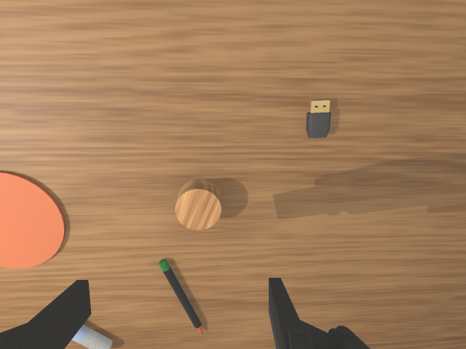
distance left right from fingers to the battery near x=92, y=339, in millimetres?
103 mm to the left.

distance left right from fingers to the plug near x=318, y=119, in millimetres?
91 mm to the right.

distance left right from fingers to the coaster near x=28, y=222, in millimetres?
137 mm to the left.

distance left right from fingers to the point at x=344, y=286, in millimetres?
136 mm to the right.

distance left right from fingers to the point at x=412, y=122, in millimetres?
170 mm to the right.

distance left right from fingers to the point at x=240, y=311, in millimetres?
35 mm to the right.

